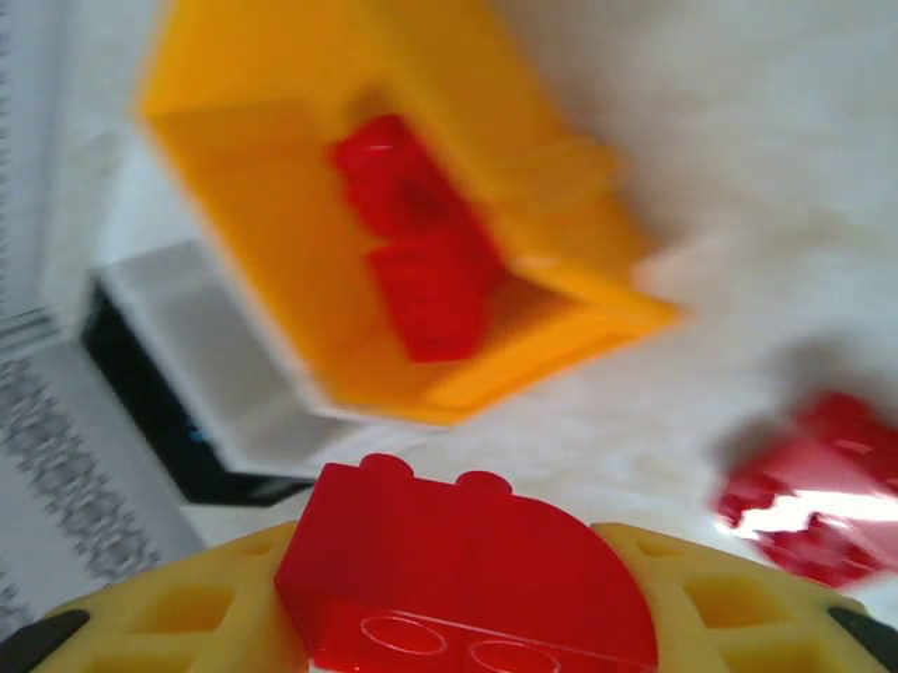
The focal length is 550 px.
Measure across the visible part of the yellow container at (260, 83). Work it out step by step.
Real size ≈ 12.9 cm
Opposite edges: (236, 269), (543, 93)
Size in pixels = √((543 − 236)² + (269 − 93)²) = 354 px
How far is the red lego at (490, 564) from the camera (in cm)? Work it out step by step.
Real size ≈ 4.5 cm
Opposite edges: (282, 564), (622, 564)
Size in pixels = 622 − 282 = 340 px
Depth = focal length × real size / size in pixels = 550 × 4.5 / 340 = 7.3 cm
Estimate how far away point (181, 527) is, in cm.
72.9
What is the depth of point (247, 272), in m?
0.211
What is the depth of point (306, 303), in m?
0.219
